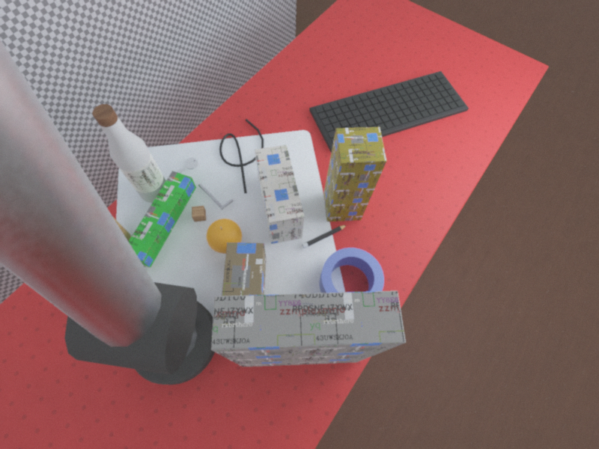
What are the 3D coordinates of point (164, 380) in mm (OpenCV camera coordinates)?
(-212, 245, 564)

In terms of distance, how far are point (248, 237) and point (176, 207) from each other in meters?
0.149

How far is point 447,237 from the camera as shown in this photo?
1.497 metres

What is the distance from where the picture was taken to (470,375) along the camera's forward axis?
1.275 metres

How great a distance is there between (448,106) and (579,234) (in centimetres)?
112.0

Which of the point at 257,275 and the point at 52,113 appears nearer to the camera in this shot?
the point at 257,275

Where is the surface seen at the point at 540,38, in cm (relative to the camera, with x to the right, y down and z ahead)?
(136.4, -105.4, 203.7)

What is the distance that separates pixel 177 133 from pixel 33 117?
1.024 metres

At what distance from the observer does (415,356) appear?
50.98 inches

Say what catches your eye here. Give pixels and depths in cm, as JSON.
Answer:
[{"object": "box", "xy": [162, 217], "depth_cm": 67.5}, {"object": "hex key", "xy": [214, 199], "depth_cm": 73.5}, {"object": "keyboard", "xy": [391, 107], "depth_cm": 84.5}]

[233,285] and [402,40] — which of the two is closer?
[233,285]

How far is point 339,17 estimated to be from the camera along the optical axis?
3.264ft

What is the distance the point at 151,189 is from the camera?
69.3 centimetres

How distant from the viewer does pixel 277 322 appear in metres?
0.368

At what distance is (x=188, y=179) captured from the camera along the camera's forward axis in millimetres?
712

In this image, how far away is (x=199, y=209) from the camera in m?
0.704

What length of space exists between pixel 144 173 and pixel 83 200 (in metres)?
0.423

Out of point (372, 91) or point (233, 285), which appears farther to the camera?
point (372, 91)
